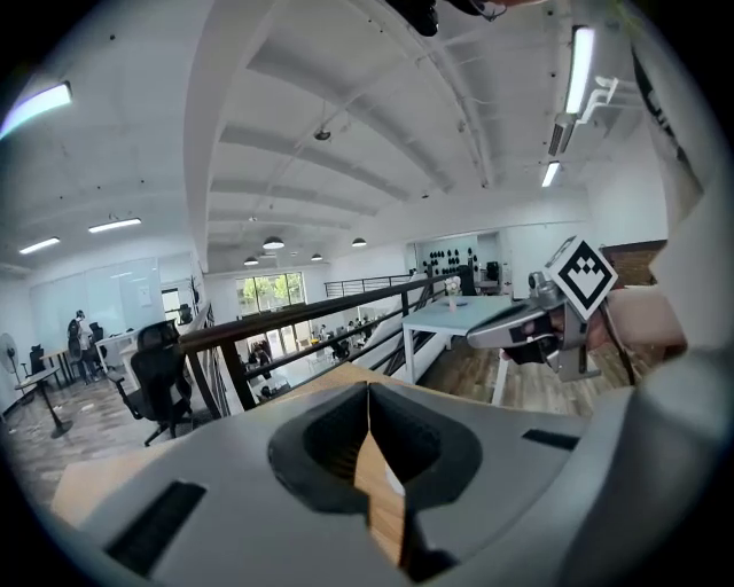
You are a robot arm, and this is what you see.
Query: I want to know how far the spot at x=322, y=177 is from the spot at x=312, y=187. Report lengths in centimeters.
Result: It comes to 61 centimeters.
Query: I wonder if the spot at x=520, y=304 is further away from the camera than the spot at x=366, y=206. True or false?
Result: False.
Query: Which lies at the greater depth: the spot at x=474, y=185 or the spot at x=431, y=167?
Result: The more distant is the spot at x=474, y=185.
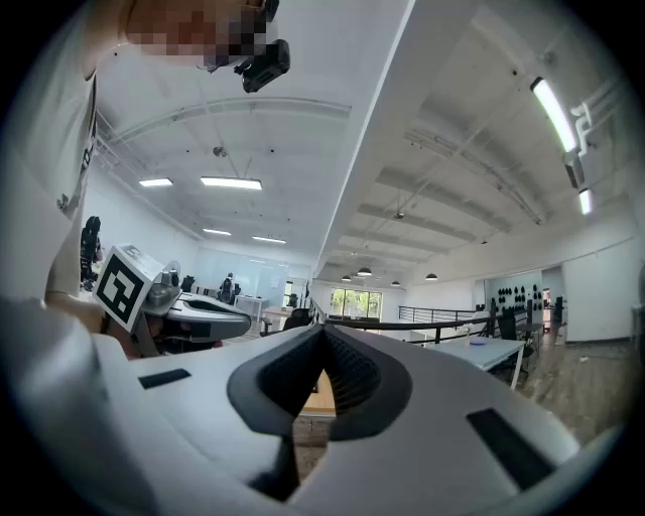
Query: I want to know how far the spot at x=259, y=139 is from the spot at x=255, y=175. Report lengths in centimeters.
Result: It comes to 122 centimeters.
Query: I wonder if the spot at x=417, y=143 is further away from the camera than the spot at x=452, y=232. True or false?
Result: False.
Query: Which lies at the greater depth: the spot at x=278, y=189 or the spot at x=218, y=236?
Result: The more distant is the spot at x=218, y=236.
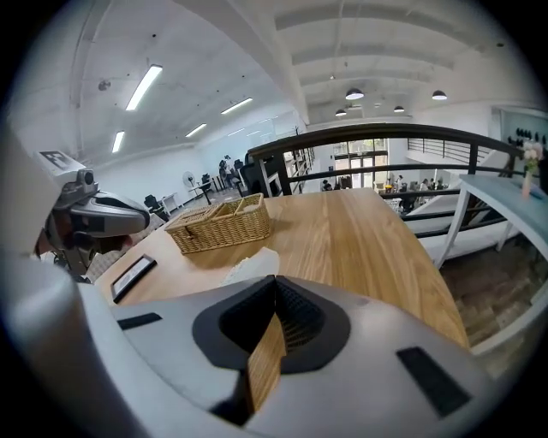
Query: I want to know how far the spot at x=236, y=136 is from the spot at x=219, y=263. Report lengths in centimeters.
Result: It comes to 653 centimeters.
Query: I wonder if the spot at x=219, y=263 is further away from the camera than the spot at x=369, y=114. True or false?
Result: False.
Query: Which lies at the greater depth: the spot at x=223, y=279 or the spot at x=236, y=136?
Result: The more distant is the spot at x=236, y=136.
